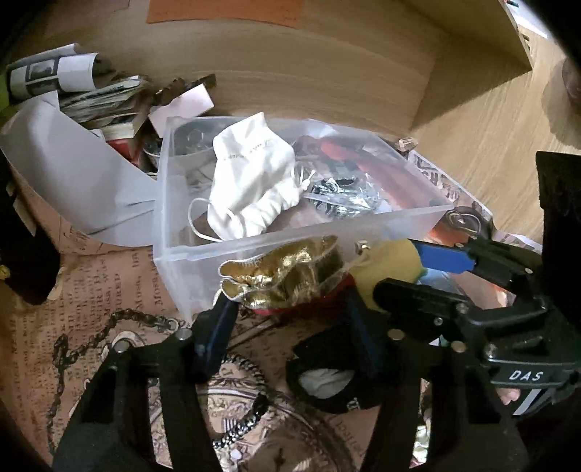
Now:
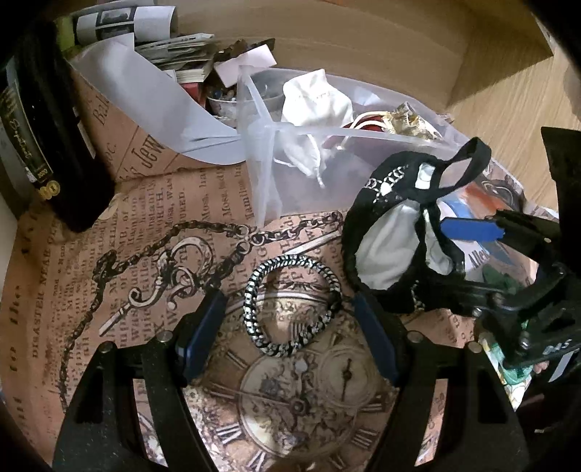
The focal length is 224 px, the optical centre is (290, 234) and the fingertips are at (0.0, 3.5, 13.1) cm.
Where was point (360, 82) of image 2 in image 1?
[310, 120]
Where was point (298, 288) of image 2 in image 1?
[228, 384]
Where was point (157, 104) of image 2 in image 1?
[84, 171]
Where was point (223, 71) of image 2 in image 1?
[156, 120]
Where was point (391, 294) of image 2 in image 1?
[328, 400]
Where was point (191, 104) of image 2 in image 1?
[122, 165]
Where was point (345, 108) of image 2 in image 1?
[285, 160]
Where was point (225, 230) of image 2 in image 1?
[156, 324]
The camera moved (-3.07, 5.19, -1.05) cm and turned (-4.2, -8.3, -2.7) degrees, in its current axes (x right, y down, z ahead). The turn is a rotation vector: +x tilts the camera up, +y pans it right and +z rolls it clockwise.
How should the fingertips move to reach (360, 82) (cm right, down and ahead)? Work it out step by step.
Same point in image 1: (310, 120)
Lens distortion: too large to triangulate
Estimated depth: about 22.5 cm
Right of the camera: about 8.9 cm
Down from the camera: about -19.2 cm
From the fingertips = (right, down, depth) - fingertips = (8.9, -19.2, 22.5) - (0.0, 3.5, 13.1) = (8.9, -22.7, 9.4) cm
Would the fingertips close on that exact spot? no
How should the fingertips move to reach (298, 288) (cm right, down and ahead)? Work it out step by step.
Same point in image 1: (228, 384)
Lens distortion: too large to triangulate
Estimated depth: about 13.5 cm
Right of the camera = (x - centre x) * depth / focal length = (298 - 290) * 13.5 / 224 = 0.5 cm
Down from the camera = (y - centre y) * depth / focal length = (288 - 234) * 13.5 / 224 = 3.3 cm
From the fingertips = (right, down, depth) - fingertips = (0.5, 3.3, 13.5) - (0.0, 3.5, 13.1) = (0.5, -0.2, 0.4) cm
Would the fingertips close on that exact spot? yes
